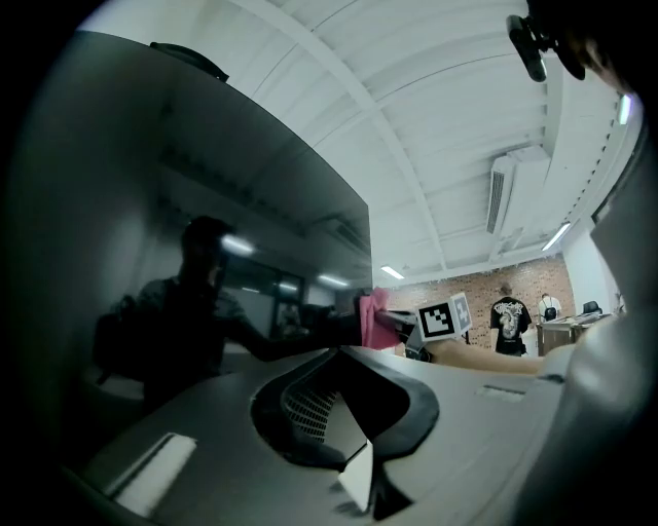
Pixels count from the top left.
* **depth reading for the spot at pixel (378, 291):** 401mm.
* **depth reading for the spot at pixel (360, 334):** 326mm.
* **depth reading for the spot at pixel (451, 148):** 1104mm.
